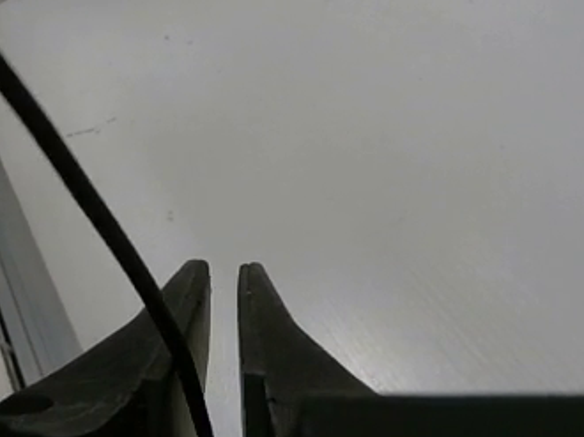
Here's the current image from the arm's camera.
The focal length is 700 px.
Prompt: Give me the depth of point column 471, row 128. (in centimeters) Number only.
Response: 40.7

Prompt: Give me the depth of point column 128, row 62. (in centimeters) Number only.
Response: 54.3

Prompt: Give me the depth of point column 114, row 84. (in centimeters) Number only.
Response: 53.1

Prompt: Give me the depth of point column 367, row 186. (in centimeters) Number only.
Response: 40.1

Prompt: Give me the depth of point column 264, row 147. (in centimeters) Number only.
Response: 44.3

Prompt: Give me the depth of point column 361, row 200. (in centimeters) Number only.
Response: 39.6

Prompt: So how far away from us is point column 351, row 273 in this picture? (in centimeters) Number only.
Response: 36.9

